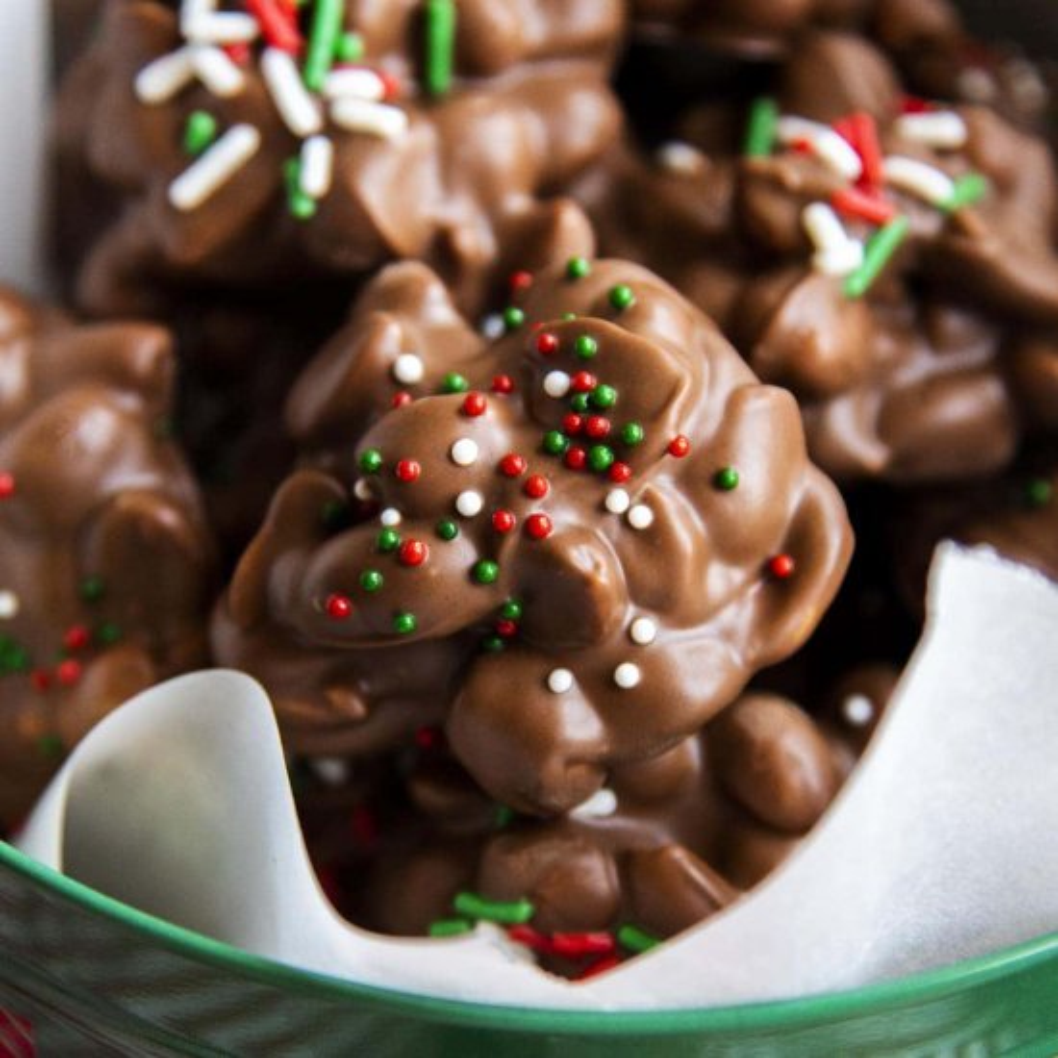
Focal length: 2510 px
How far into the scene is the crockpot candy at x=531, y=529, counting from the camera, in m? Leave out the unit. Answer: 0.182
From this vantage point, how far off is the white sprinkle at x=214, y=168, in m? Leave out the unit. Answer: 0.205
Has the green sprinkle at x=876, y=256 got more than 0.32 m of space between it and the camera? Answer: no
